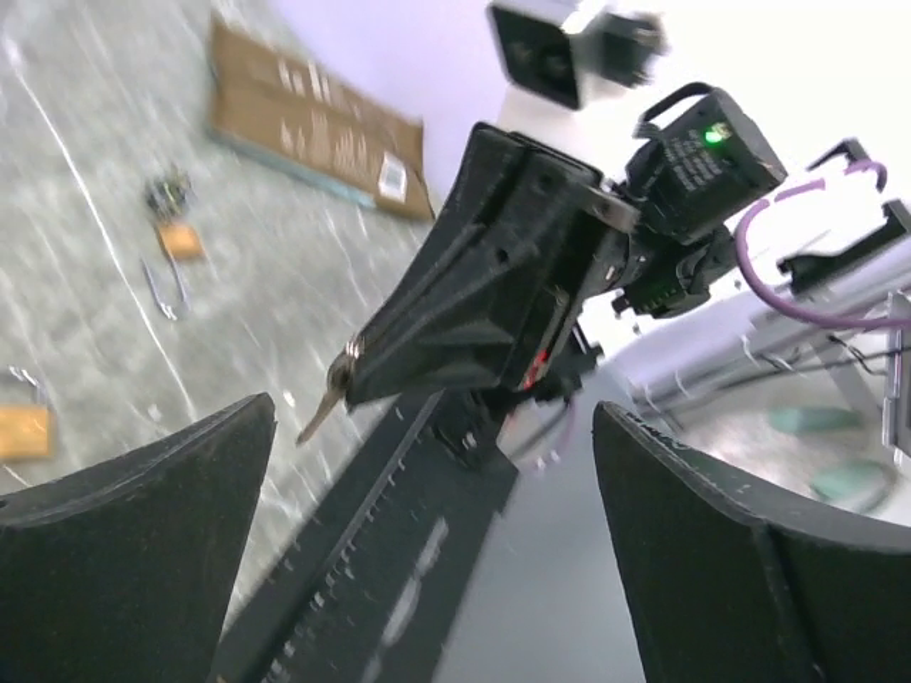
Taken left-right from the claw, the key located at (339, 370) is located 3.8 centimetres to the left.
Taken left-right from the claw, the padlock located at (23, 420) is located 25.1 centimetres to the left.
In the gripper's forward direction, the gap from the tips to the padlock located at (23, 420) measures 8.9 centimetres.
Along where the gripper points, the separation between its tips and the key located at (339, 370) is 4.4 centimetres.
